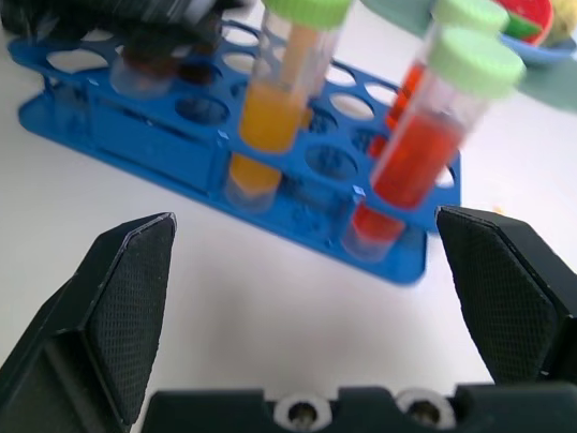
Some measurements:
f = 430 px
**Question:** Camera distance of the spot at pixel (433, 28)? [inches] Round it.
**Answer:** About 8 inches.

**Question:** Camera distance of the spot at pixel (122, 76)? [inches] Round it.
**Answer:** About 8 inches.

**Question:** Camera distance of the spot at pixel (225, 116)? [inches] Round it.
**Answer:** About 9 inches.

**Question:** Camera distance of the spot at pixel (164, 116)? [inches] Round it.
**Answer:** About 8 inches.

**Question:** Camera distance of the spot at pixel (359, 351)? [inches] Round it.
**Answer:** About 8 inches.

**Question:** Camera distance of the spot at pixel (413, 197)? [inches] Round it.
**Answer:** About 8 inches.

